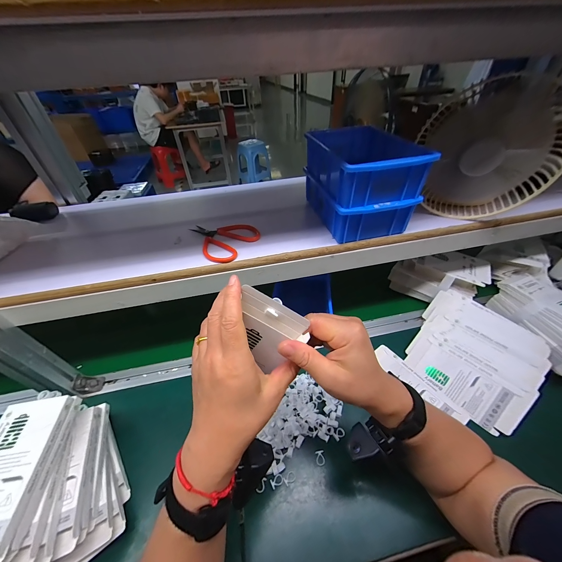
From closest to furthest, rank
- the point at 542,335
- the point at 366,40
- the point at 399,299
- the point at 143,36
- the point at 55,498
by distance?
the point at 143,36 → the point at 366,40 → the point at 55,498 → the point at 542,335 → the point at 399,299

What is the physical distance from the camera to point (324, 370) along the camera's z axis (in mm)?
220

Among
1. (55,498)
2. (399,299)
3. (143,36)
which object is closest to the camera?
(143,36)

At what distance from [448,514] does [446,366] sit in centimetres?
22.0

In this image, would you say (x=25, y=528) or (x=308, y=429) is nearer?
(x=25, y=528)

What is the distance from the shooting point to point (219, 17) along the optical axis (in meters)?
0.198

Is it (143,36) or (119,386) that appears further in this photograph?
(119,386)

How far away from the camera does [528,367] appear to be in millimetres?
408

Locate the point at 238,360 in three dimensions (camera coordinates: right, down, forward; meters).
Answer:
(-0.036, 0.067, 0.204)

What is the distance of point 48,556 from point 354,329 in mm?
393

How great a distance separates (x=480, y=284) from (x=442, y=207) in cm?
19.6

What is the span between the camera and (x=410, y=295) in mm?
587

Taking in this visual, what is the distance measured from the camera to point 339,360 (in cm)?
22.5

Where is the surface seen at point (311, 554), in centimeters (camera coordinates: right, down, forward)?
(3.9, 34.6, 30.4)

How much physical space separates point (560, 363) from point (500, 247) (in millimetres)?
264

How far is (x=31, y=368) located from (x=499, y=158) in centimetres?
77.8

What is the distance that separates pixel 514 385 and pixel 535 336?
0.113 metres

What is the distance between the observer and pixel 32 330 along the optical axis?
0.590 metres

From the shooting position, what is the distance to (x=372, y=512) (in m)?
0.325

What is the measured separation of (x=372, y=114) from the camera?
932 mm

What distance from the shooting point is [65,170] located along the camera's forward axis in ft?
1.693

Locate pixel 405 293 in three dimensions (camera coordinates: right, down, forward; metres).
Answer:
(0.306, 0.031, 0.593)
